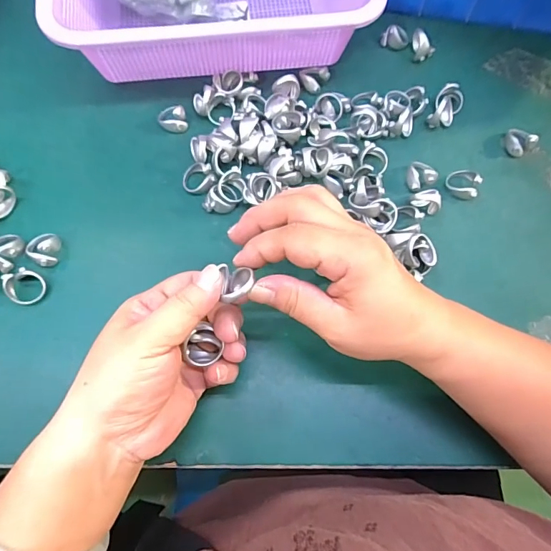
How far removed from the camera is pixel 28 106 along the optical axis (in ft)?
1.208

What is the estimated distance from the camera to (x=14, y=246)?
306 millimetres

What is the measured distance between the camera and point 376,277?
0.207m

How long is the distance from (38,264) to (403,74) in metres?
0.359

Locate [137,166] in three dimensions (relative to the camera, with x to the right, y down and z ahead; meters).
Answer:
(-0.116, -0.092, 0.347)

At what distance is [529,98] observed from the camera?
1.237 ft

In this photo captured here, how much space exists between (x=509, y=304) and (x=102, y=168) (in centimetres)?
34.6

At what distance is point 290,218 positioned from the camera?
23.2 centimetres

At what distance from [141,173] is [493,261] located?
29.6cm

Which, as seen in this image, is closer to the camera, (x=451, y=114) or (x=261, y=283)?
(x=261, y=283)

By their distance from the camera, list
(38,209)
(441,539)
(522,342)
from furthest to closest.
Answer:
(38,209)
(522,342)
(441,539)

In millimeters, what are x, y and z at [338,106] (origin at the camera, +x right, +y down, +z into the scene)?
(54, -146, 356)

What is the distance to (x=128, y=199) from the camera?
33.8cm

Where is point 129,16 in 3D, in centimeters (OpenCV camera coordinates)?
(-14.3, -25.3, 40.2)

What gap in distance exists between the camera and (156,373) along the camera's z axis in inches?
8.02

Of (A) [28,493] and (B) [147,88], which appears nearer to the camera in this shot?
(A) [28,493]

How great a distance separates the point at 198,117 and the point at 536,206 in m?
0.296

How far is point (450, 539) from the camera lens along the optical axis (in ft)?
0.603

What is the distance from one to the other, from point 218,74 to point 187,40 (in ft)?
0.116

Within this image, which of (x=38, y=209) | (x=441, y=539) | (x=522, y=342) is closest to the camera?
(x=441, y=539)

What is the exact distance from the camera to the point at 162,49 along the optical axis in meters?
0.343

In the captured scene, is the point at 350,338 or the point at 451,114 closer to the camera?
the point at 350,338

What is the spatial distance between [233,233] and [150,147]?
0.524ft
